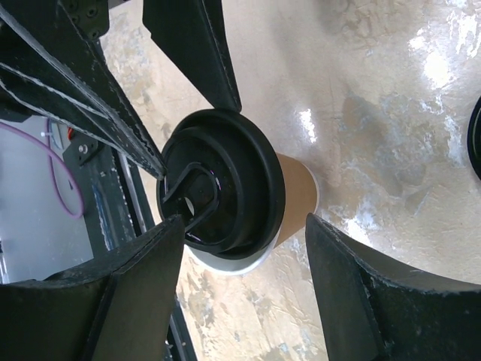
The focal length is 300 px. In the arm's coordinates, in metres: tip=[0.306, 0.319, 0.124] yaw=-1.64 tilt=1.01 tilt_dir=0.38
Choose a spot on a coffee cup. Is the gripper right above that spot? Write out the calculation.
Coffee cup: at (297, 192)
Where the gripper would land: (243, 220)
Offset right in the picture ~ 0.005 m
Offset up in the picture ~ 0.013 m
Picture right, in the arm's axes = (cos(yaw), sin(yaw)) = (cos(-1.64), sin(-1.64)) = (-0.069, -0.998)
Picture up, in the arm's axes = (-sin(yaw), cos(yaw)) = (0.998, -0.069)
Move = offset right * picture right + offset up * picture up = 0.005 * (-0.069, -0.998) + 0.013 * (0.998, -0.069) = (0.013, -0.006) m
Goal = tip + move = (0.306, 0.319) + (0.013, -0.006) = (0.319, 0.313) m
Distance to move = sqrt(0.013**2 + (-0.006)**2) = 0.014 m
Lined up (within 0.02 m)? 0.014 < 0.02, so yes
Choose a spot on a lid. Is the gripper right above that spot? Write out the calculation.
Lid: at (225, 184)
Where the gripper would land: (243, 220)
Offset right in the picture ~ -0.006 m
Offset up in the picture ~ 0.018 m
Picture right, in the arm's axes = (cos(yaw), sin(yaw)) = (cos(-1.64), sin(-1.64)) = (-0.069, -0.998)
Picture up, in the arm's axes = (-sin(yaw), cos(yaw)) = (0.998, -0.069)
Move = offset right * picture right + offset up * picture up = -0.006 * (-0.069, -0.998) + 0.018 * (0.998, -0.069) = (0.018, 0.005) m
Goal = tip + move = (0.306, 0.319) + (0.018, 0.005) = (0.324, 0.324) m
Distance to move = sqrt(0.018**2 + 0.005**2) = 0.019 m
Lined up (within 0.02 m)? 0.019 < 0.02, so yes
